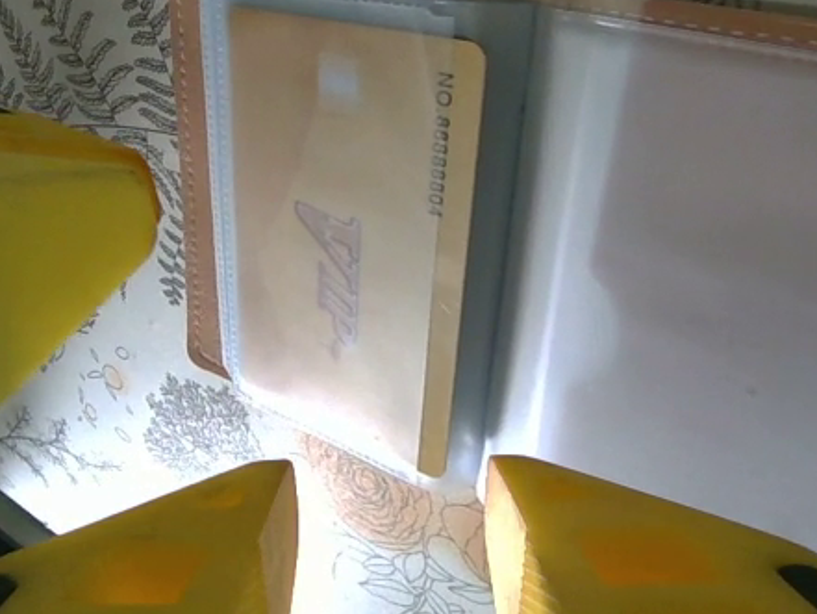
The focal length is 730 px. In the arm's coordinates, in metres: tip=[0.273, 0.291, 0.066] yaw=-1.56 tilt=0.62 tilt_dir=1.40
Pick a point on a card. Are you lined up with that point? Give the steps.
Card: pixel (354, 125)
Going straight down, the gripper lands at: (530, 352)
Gap right in the image ≈ -0.033 m
Gap up in the image ≈ 0.038 m
Image right, in the arm's axes = (cos(yaw), sin(yaw)) = (cos(-1.56), sin(-1.56)) = (0.011, -1.000)
Image up, in the arm's axes = (-sin(yaw), cos(yaw)) = (1.000, 0.011)
Move = gap right × image right + gap up × image up = -0.033 × (0.011, -1.000) + 0.038 × (1.000, 0.011) = (0.038, 0.033) m
Goal = tip + move = (0.273, 0.291) + (0.038, 0.033) = (0.311, 0.324) m
Distance to move = √(0.038² + 0.033²) = 0.050 m
Lined up (within 0.02 m)? 0.050 ≥ 0.02, so no
